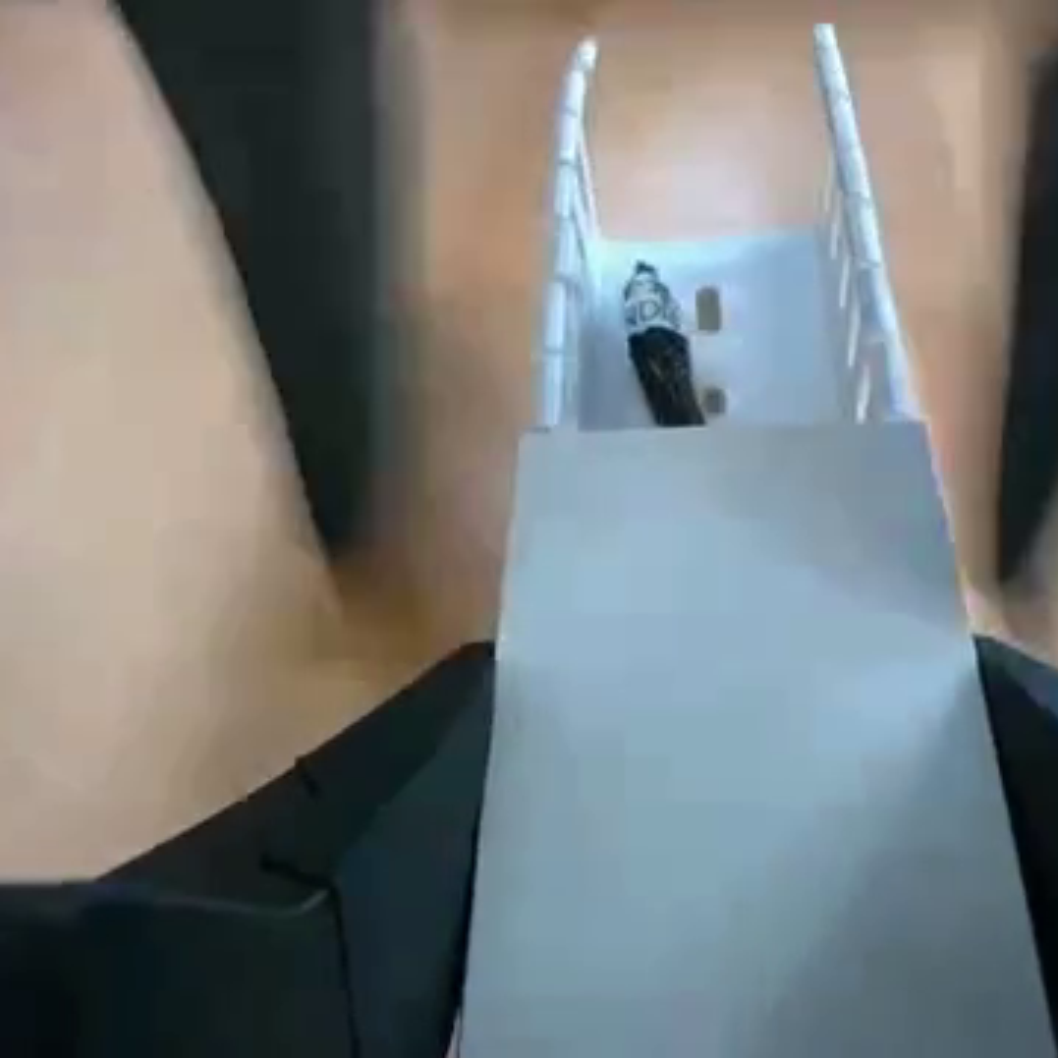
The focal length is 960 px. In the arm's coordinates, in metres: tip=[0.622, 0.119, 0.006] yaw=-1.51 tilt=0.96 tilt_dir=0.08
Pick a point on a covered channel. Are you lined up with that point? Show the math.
Covered channel: pixel (732, 679)
Spot straight below the gripper: (763, 695)
Offset right in the picture ≈ -0.004 m
Offset up in the picture ≈ -0.006 m
Picture right, in the arm's axes = (cos(yaw), sin(yaw)) = (cos(-1.51), sin(-1.51)) = (0.061, -0.998)
Picture up, in the arm's axes = (-sin(yaw), cos(yaw)) = (0.998, 0.061)
Move = offset right × picture right + offset up × picture up = -0.004 × (0.061, -0.998) + (-0.006) × (0.998, 0.061) = (-0.006, 0.004) m
Target = tip + move = (0.622, 0.119) + (-0.006, 0.004) = (0.616, 0.123) m
Distance to move = √((-0.006)² + 0.004²) = 0.007 m
Lined up (within 0.02 m)? 0.007 < 0.02, so yes
